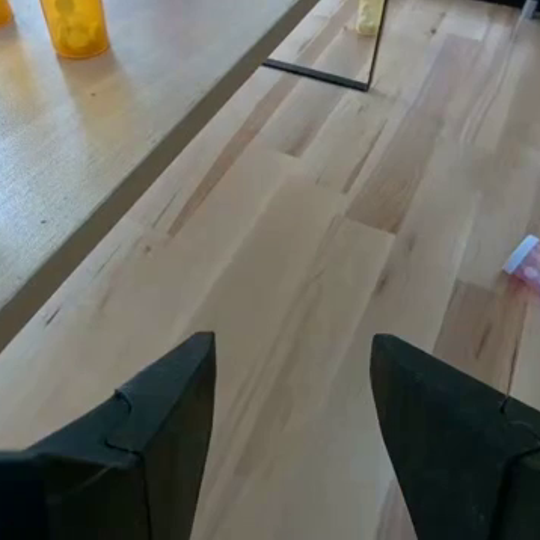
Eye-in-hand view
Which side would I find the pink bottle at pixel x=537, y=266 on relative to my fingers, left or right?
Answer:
right
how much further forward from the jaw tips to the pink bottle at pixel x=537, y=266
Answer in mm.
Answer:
180
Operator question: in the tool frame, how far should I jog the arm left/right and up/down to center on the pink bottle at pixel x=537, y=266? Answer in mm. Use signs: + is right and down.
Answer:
[157, 41]
